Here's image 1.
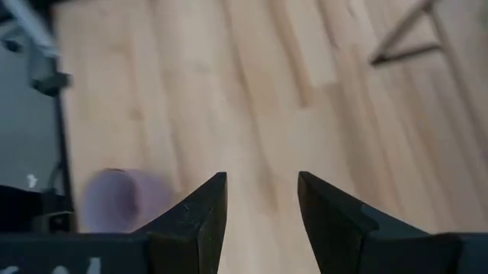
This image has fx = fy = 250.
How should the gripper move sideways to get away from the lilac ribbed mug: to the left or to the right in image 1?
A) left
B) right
B
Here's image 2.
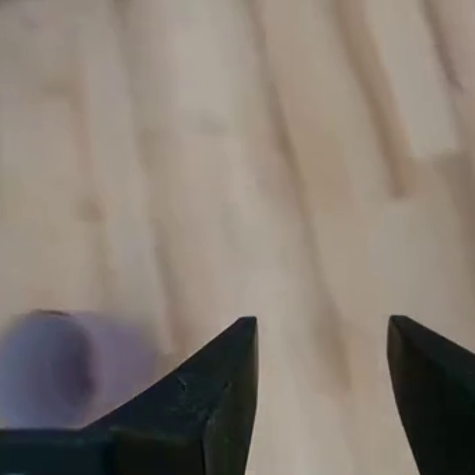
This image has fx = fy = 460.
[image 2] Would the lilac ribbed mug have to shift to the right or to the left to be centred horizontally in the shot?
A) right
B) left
A
